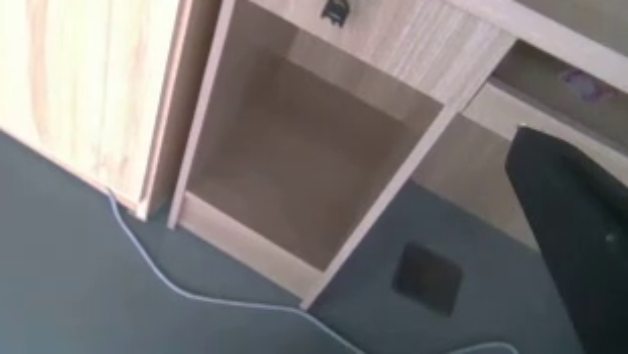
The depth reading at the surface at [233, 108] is 1.063 metres.
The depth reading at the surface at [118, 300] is 1.068 metres.
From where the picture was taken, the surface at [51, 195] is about 1.135 metres away.
